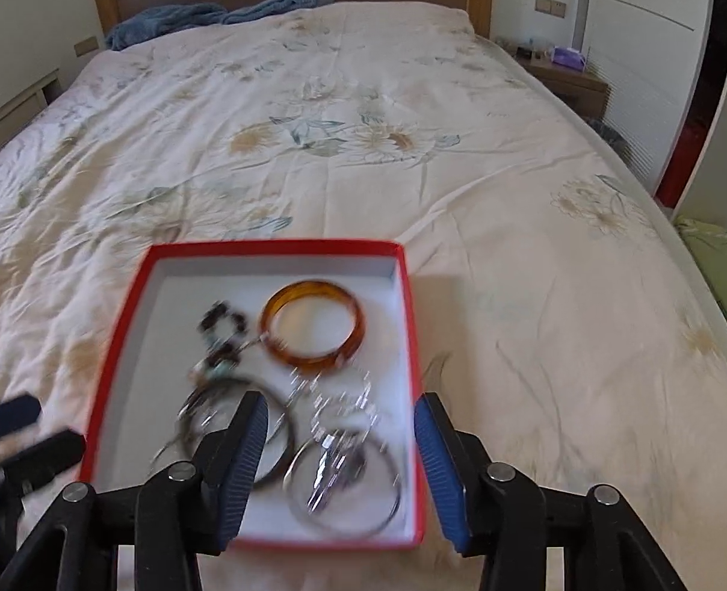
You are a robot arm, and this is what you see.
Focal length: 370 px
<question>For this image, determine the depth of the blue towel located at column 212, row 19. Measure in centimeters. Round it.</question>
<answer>106 cm</answer>
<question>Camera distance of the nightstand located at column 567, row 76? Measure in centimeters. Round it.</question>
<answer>116 cm</answer>
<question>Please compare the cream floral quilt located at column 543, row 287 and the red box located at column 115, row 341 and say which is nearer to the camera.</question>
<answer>the red box</answer>
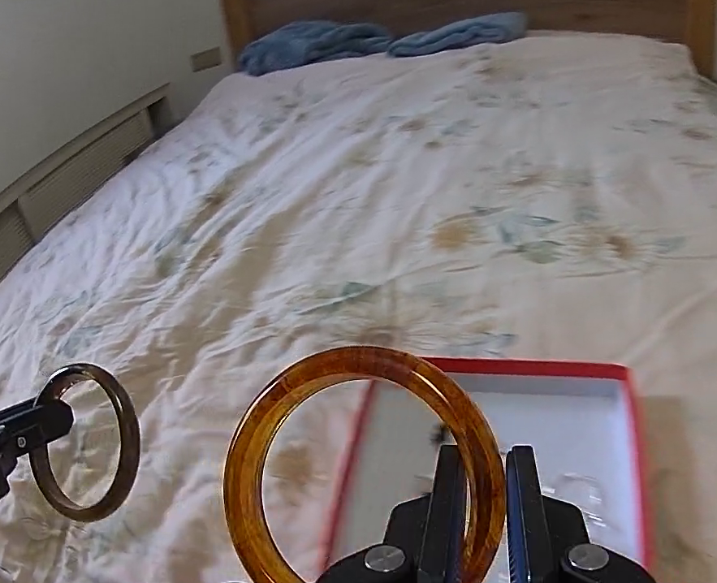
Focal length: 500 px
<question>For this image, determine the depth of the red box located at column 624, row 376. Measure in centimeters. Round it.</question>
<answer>34 cm</answer>
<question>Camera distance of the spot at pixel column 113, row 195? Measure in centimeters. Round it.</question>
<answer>119 cm</answer>
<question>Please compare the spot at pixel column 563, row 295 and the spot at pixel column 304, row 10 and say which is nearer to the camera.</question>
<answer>the spot at pixel column 563, row 295</answer>
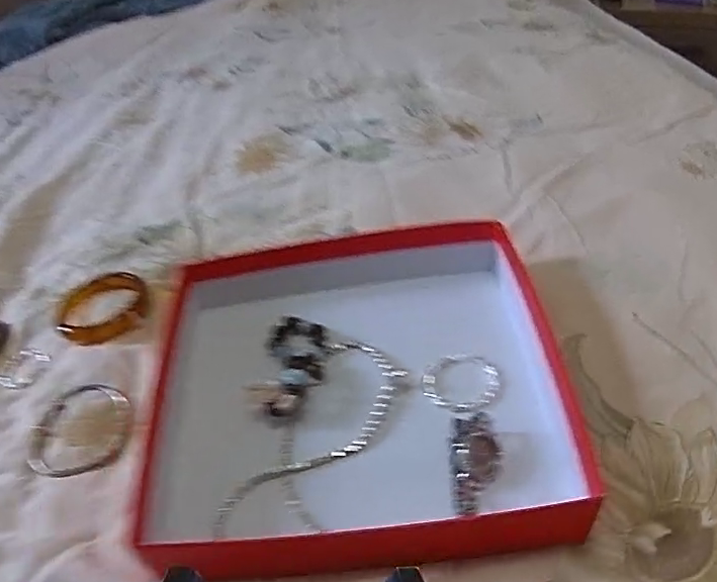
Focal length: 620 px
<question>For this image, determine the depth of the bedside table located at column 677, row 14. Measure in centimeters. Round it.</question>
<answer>141 cm</answer>
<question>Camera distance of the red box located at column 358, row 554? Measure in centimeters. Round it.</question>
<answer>24 cm</answer>
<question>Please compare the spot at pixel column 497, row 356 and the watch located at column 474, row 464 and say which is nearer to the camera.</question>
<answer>the watch located at column 474, row 464</answer>
